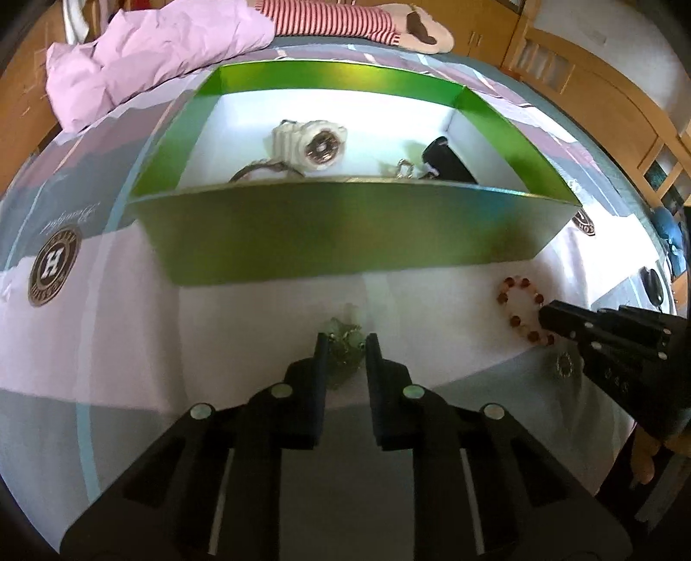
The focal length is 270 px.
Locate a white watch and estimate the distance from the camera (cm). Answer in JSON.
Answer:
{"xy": [309, 144], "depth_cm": 18.0}

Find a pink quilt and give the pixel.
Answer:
(151, 56)

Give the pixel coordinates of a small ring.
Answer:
(563, 364)

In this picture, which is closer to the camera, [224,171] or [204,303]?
[204,303]

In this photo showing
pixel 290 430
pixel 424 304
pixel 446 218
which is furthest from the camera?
pixel 424 304

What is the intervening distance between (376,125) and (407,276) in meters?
0.20

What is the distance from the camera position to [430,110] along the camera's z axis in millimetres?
262

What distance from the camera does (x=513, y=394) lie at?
132 millimetres

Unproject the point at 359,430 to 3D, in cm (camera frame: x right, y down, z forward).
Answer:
(0.7, 7.7, 11.5)

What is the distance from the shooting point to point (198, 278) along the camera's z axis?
5.31 inches

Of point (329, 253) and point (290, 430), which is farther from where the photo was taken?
point (329, 253)

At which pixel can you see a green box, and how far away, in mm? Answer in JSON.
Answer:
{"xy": [345, 224], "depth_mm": 120}

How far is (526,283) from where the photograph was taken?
7.08 inches

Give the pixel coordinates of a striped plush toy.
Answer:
(345,20)

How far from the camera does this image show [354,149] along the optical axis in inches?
9.17

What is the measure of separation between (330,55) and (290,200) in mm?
580

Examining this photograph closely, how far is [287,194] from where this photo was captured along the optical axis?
3.86 inches

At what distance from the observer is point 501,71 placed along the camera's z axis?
3.331 feet

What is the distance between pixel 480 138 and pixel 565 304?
0.20 meters

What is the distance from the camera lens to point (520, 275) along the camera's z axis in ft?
0.60

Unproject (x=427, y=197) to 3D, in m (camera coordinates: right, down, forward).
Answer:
(0.037, -0.034, 0.112)

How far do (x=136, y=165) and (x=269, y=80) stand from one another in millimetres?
162
